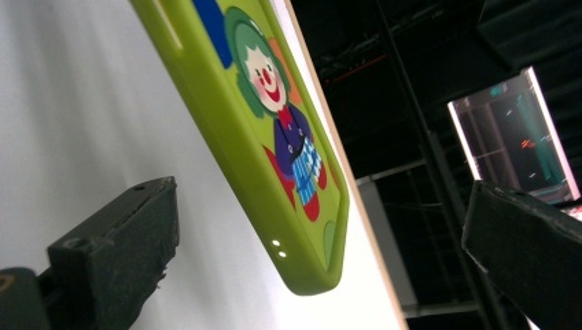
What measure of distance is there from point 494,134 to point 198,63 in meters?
1.312

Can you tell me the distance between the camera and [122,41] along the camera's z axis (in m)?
0.177

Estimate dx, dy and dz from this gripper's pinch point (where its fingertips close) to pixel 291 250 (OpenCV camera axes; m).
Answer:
(-0.009, 0.020, -0.019)

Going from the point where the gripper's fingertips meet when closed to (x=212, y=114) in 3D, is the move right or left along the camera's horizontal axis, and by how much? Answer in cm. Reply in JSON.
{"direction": "left", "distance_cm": 3.0}

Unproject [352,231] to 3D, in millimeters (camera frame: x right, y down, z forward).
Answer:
(79, 87, 387)

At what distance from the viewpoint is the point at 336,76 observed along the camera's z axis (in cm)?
170.9

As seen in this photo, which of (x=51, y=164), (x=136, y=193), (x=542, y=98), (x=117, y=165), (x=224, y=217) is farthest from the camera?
(x=542, y=98)

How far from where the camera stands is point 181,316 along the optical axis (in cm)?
15.3

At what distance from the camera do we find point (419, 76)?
131.6 cm

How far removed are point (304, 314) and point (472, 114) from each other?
116.6 cm

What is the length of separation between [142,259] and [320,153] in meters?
0.088

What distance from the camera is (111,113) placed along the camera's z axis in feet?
0.513

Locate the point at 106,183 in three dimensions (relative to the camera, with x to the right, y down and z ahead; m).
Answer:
(-0.089, 0.009, 0.143)

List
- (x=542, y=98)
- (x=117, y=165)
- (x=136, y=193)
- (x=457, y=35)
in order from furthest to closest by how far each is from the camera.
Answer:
(x=457, y=35), (x=542, y=98), (x=117, y=165), (x=136, y=193)

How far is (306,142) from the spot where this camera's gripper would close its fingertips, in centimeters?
2.0

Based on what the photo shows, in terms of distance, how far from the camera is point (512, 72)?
1064 mm

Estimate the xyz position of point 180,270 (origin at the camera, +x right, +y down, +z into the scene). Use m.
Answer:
(-0.060, 0.057, 0.160)

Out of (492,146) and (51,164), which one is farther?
(492,146)

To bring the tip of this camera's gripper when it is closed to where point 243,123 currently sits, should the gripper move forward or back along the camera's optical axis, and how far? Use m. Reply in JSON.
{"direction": "back", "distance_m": 0.032}

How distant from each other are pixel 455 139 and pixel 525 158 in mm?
242

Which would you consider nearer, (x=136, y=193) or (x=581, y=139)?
(x=136, y=193)

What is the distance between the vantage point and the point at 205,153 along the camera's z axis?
20.6cm

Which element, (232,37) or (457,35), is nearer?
(232,37)

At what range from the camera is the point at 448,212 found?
96.6 cm

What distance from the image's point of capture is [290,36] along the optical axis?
429 millimetres

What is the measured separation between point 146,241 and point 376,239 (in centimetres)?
175.0

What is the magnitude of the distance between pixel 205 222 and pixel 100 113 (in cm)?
8.3
